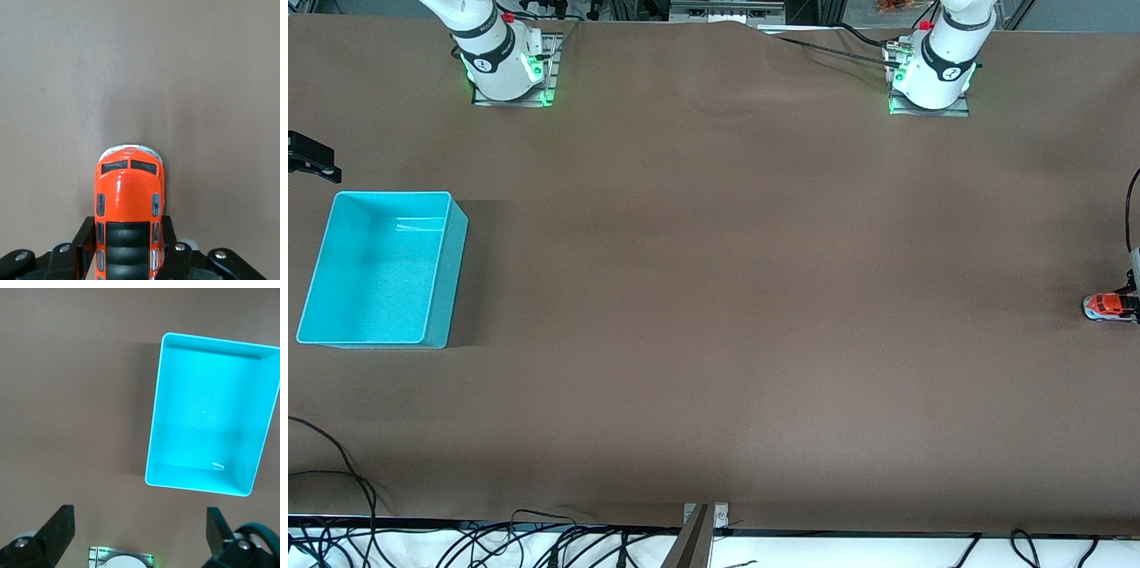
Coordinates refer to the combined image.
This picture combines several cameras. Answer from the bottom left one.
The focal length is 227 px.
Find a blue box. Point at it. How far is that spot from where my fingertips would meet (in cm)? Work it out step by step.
Where the fingertips would meet: at (142, 511), depth ≈ 16.4 cm
Blue box: at (215, 413), depth ≈ 56.1 cm
Ahead = object depth - fingertip depth = 56.1 - 16.4 = 39.7 cm
Right of the fingertips ≈ 15.4 cm
Down from the fingertips ≈ -9.7 cm
Total distance = √(ahead² + right² + down²) = √(39.7² + 15.4² + (-9.7)²) = 43.7 cm
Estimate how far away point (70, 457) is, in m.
0.601
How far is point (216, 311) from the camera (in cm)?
49.7
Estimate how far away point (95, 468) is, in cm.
60.9
